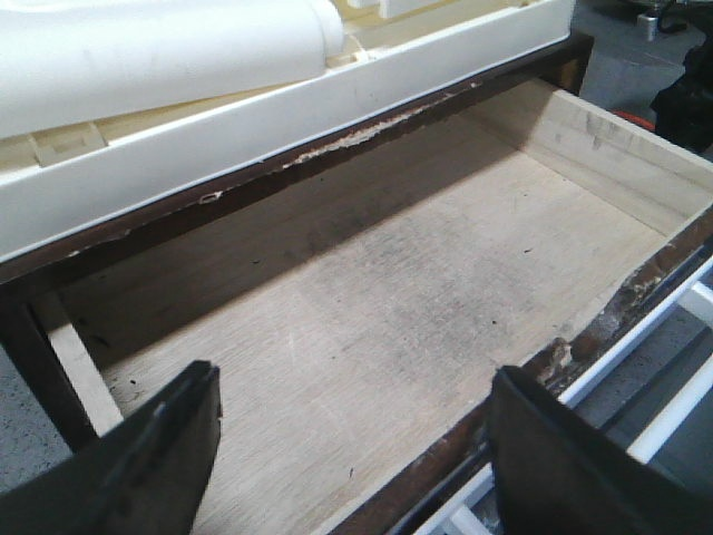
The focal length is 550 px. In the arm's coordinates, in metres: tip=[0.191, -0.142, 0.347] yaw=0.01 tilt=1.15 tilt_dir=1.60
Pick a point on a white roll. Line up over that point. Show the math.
White roll: pixel (80, 61)
Spot straight below the gripper: (355, 495)
Offset right in the picture ≈ -0.083 m
Offset up in the picture ≈ 0.099 m
Picture right, in the arm's axes = (cos(yaw), sin(yaw)) = (cos(0.01), sin(0.01)) = (1.000, 0.010)
Picture up, in the arm's axes = (-sin(yaw), cos(yaw)) = (-0.010, 1.000)
Move = offset right * picture right + offset up * picture up = -0.083 * (1.000, 0.010) + 0.099 * (-0.010, 1.000) = (-0.084, 0.098) m
Goal = tip + move = (0.191, -0.142) + (-0.084, 0.098) = (0.107, -0.044) m
Length of the move = sqrt((-0.084)^2 + 0.098^2) = 0.129 m
Lined up already (within 0.02 m)? 0.129 >= 0.02, so no
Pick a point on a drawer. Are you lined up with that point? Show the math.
Drawer: pixel (358, 303)
Spot straight below the gripper: (355, 495)
Offset right in the picture ≈ 0.000 m
Offset up in the picture ≈ 0.122 m
Picture right, in the arm's axes = (cos(yaw), sin(yaw)) = (cos(0.01), sin(0.01)) = (1.000, 0.010)
Picture up, in the arm's axes = (-sin(yaw), cos(yaw)) = (-0.010, 1.000)
Move = offset right * picture right + offset up * picture up = 0.000 * (1.000, 0.010) + 0.122 * (-0.010, 1.000) = (-0.001, 0.122) m
Goal = tip + move = (0.191, -0.142) + (-0.001, 0.122) = (0.190, -0.020) m
Length of the move = sqrt((-0.001)^2 + 0.122^2) = 0.122 m
Lined up (within 0.02 m)? 0.122 >= 0.02, so no
